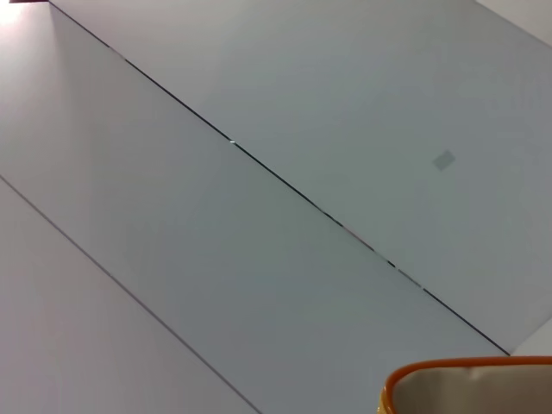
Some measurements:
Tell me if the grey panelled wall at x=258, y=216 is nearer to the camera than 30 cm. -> Nope.
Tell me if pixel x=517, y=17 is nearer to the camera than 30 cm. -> Nope.
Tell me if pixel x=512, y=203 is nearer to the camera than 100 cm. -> Yep.
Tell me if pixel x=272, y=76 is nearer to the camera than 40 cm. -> Nope.
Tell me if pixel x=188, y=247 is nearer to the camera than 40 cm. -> Nope.
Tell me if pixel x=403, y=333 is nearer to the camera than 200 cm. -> Yep.
